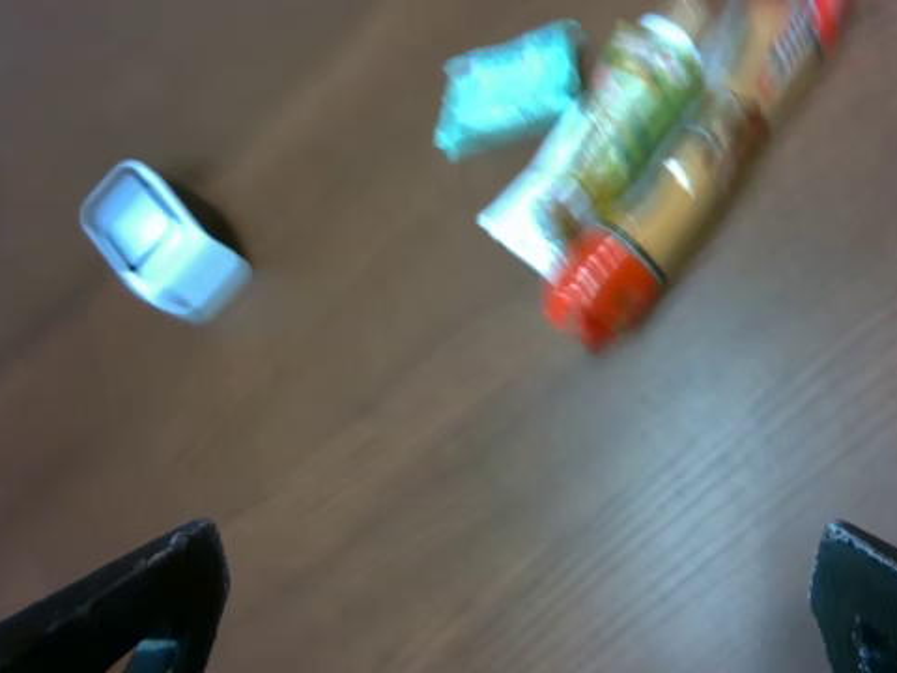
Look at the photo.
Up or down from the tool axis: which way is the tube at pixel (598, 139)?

Up

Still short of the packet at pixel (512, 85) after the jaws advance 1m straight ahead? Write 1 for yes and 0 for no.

0

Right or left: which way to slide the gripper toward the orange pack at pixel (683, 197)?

Right

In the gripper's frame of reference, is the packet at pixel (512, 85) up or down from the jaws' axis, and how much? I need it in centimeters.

5.2cm up

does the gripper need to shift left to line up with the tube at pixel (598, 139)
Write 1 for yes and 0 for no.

0

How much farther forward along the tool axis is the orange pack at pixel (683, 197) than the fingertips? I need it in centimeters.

Roughly 29.5cm

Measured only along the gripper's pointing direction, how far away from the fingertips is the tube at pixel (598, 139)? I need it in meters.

Roughly 0.306m

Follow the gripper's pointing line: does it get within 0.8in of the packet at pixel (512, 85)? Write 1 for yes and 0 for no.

0

